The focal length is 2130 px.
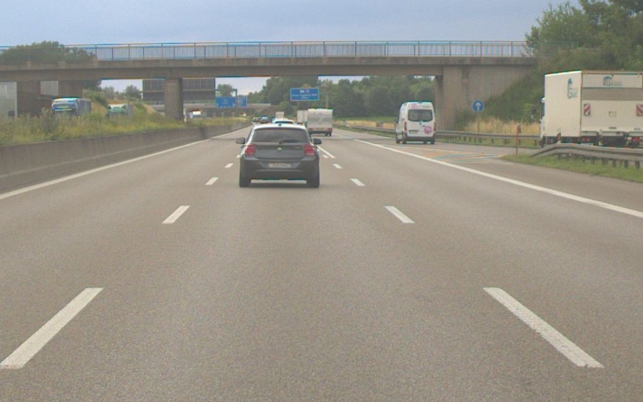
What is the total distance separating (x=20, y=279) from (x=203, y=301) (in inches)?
118

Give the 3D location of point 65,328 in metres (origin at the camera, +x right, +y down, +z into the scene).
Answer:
(-1.86, 0.91, 15.46)

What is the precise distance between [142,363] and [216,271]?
25.8 feet

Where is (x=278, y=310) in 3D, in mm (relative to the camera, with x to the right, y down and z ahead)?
(-346, 870, 17139)

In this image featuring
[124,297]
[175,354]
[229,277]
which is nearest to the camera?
[175,354]

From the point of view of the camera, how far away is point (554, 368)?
43.7 ft

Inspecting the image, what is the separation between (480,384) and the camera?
12386 mm

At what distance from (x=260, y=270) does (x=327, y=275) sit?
79 cm

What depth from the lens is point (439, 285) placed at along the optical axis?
19.7 metres

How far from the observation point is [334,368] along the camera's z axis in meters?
13.2

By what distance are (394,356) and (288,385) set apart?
1.71 metres

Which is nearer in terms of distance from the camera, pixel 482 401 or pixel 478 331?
pixel 482 401

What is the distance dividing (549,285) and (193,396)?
27.9 ft

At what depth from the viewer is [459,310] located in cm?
1734

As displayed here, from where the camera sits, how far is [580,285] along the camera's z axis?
65.3ft

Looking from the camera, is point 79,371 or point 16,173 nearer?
point 79,371

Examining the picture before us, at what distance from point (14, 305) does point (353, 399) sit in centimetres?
643

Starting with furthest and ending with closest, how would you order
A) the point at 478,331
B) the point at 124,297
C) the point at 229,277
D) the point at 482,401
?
the point at 229,277
the point at 124,297
the point at 478,331
the point at 482,401

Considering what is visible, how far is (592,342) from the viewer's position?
1481cm

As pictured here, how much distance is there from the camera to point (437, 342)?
48.7ft

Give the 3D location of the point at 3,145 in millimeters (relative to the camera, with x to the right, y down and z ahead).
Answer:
(-6719, -1165, 44949)

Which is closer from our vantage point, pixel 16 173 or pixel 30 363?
pixel 30 363

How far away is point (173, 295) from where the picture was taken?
61.0ft
